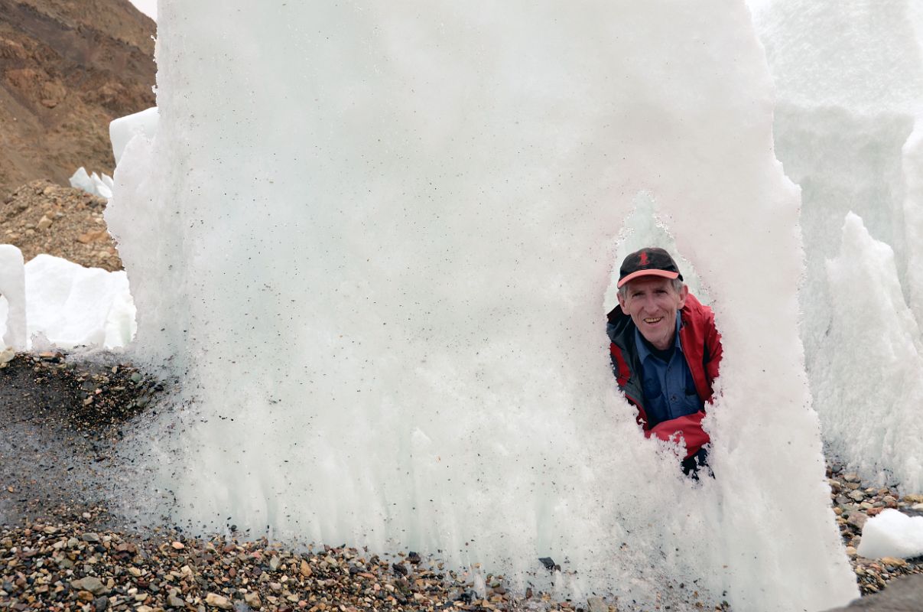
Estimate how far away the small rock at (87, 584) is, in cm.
275.6
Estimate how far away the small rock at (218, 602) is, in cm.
284.6
